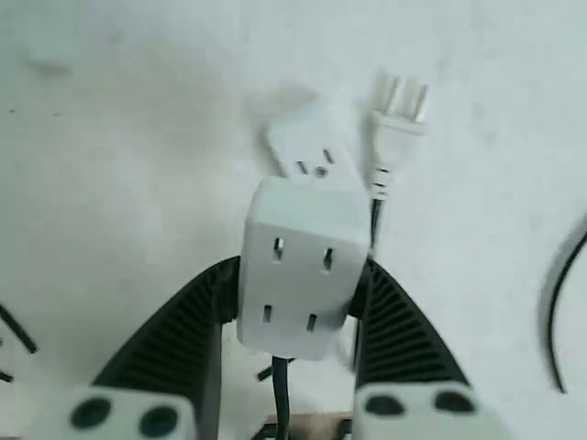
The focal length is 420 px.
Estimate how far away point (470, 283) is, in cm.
22.4
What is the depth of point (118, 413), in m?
0.072
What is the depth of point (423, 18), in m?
0.168
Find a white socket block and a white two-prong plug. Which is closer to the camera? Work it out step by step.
White socket block: pixel (306, 233), depth ≈ 10.9 cm
White two-prong plug: pixel (398, 121), depth ≈ 18.6 cm
Depths: 10.9 < 18.6
Closer to the camera: white socket block
